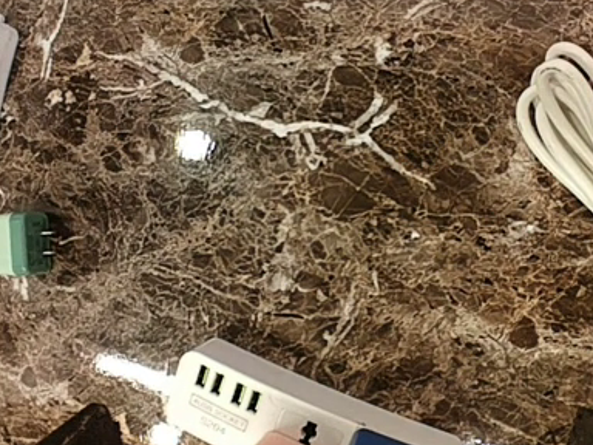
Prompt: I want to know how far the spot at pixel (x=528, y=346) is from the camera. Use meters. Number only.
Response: 0.255

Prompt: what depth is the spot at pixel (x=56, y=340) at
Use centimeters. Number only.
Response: 33.8

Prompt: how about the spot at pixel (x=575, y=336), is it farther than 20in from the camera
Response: No.

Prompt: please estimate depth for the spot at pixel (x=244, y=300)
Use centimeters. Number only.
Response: 29.8

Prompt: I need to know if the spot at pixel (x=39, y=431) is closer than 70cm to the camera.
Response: Yes.

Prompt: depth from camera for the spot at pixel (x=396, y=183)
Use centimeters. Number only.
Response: 27.3

